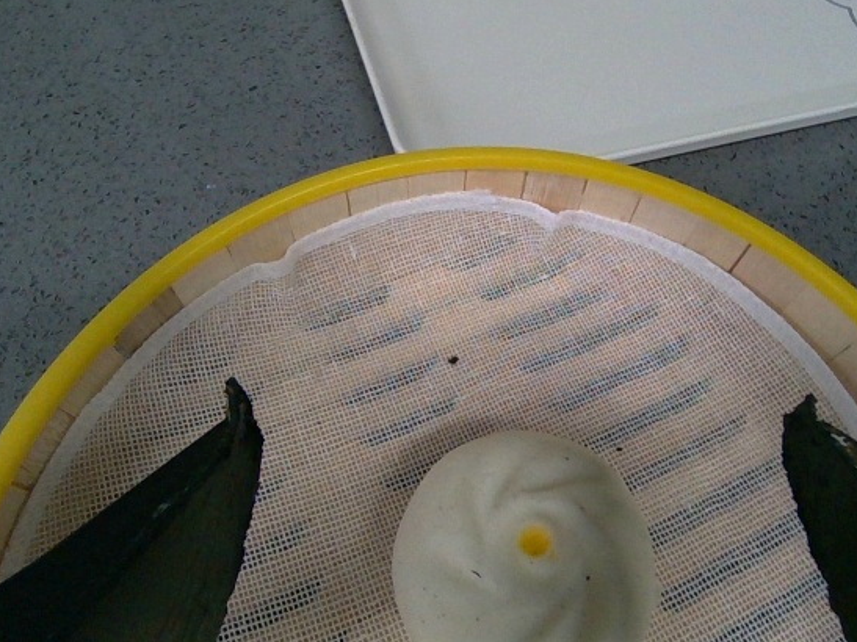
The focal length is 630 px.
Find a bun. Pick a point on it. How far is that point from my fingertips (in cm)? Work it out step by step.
Where the fingertips would meet: pixel (514, 431), depth ≈ 10.2 cm
Bun: pixel (525, 570), depth ≈ 12.0 cm
Ahead = object depth - fingertip depth = 12.0 - 10.2 = 1.8 cm
Right of the fingertips ≈ 0.4 cm
Down from the fingertips ≈ 3.1 cm
Distance = sqrt(ahead^2 + right^2 + down^2) = sqrt(1.8^2 + 0.4^2 + 3.1^2) = 3.6 cm
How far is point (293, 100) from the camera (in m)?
0.270
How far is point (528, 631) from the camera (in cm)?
11.7
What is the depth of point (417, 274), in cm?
18.9
